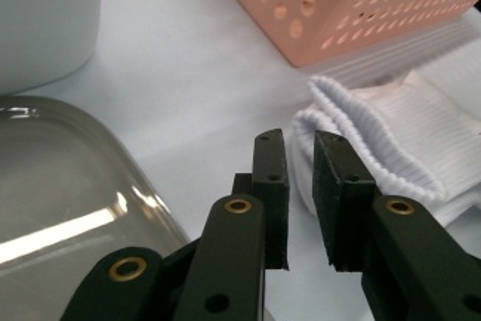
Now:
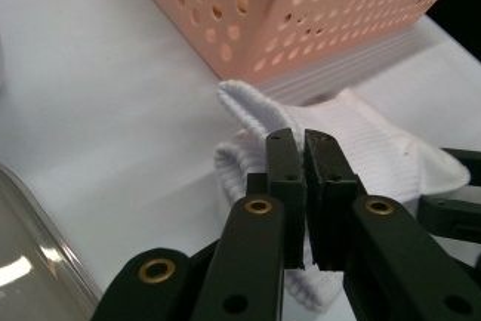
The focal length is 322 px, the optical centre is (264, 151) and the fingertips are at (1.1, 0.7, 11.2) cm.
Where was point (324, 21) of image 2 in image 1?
[378, 5]
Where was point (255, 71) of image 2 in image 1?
[322, 49]
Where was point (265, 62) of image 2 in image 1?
[331, 41]
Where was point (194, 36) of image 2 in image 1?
[261, 13]
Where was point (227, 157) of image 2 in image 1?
[307, 125]
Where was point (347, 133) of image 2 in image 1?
[420, 117]
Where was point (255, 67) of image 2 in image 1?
[322, 44]
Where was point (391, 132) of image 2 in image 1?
[461, 116]
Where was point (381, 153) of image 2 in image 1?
[454, 136]
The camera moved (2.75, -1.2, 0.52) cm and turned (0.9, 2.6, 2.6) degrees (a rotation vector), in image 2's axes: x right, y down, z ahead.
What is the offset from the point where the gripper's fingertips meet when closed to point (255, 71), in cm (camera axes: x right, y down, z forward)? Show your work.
Match in image 1: (322, 49)
Lens distortion: small
Without the rotation = (322, 49) rotated by (-0.9, -2.6, -2.6) degrees = (302, 53)
Disparity in x = 302 − 255 = 47 px
Pixels from centre = 302 − 264 = 38 px
Depth = (focal length × move right − pixels from centre × move ahead) / disparity = (322 × 2.75 − 38 × 0.52) / 47 = (885.5 − 19.76) / 47 = 865.74 / 47 = 18.4 cm
Right of the camera = (x − centre x) × depth / focal length = (255 − 264) × 18.4 / 322 = -0.5 cm
Down from the camera = (y − centre y) × depth / focal length = (71 − 151) × 18.4 / 322 = -4.6 cm
Offset = (right, down, depth) − fingertips = (-0.5, -4.6, 18.4) − (1.1, 0.7, 11.2) = (-1.6, -5.3, 7.2) cm
Between the fingers? no
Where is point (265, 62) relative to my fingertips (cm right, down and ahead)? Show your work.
Match in image 1: (331, 41)
Lens distortion: small
Without the rotation = (331, 41) rotated by (-0.9, -2.6, -2.6) degrees = (311, 45)
Disparity in x = 311 − 265 = 46 px
Pixels from centre = 311 − 264 = 47 px
Depth = (focal length × move right − pixels from centre × move ahead) / disparity = (322 × 2.75 − 47 × 0.52) / 46 = (885.5 − 24.44) / 46 = 861.06 / 46 = 18.7 cm
Right of the camera = (x − centre x) × depth / focal length = (265 − 264) × 18.7 / 322 = 0.1 cm
Down from the camera = (y − centre y) × depth / focal length = (62 − 151) × 18.7 / 322 = -5.2 cm
Offset = (right, down, depth) − fingertips = (0.1, -5.2, 18.7) − (1.1, 0.7, 11.2) = (-1.0, -5.9, 7.5) cm
Between the fingers? no
